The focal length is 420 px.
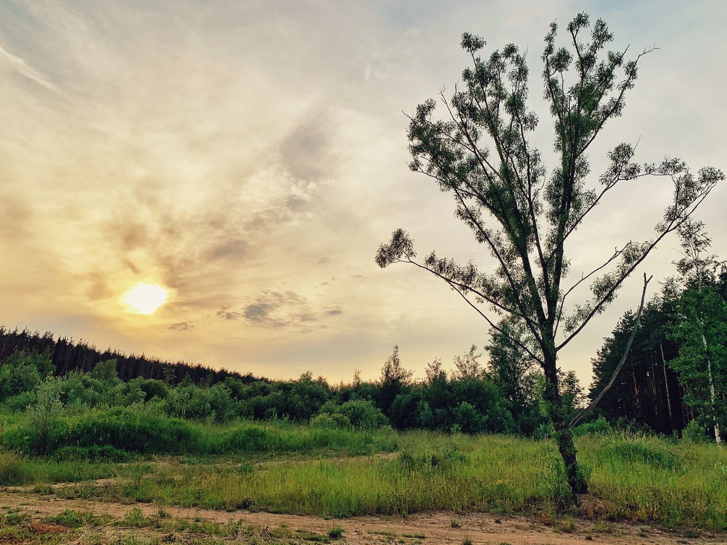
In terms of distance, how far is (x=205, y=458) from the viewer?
720 inches

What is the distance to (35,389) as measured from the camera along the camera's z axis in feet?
102

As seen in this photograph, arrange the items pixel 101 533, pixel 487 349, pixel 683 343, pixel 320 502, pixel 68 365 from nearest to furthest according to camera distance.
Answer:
1. pixel 101 533
2. pixel 320 502
3. pixel 683 343
4. pixel 487 349
5. pixel 68 365

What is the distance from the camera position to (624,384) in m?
49.5

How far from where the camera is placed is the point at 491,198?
14.2m

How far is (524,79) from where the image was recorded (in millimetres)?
14675

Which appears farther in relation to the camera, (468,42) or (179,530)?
(468,42)

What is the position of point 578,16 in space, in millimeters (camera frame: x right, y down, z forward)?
(7130, -8473, 13966)

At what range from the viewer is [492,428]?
3260 cm

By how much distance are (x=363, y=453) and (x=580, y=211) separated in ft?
48.3

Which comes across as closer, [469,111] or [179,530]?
[179,530]

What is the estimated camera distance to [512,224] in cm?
1402

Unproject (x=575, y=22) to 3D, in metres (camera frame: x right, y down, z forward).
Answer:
(7.09, -8.34, 14.08)

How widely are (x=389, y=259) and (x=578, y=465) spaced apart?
812 cm

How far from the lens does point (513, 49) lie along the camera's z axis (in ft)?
47.8

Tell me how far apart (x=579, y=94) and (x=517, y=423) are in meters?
29.9

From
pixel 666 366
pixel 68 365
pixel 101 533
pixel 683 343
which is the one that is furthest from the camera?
pixel 68 365

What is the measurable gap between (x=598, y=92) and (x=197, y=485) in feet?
57.7

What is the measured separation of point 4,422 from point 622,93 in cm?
3107

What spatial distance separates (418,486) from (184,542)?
6955mm

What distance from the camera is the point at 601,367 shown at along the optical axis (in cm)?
5616

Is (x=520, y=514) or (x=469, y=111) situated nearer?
(x=520, y=514)

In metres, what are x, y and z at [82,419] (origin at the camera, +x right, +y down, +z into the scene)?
(-12.59, 6.61, 18.87)
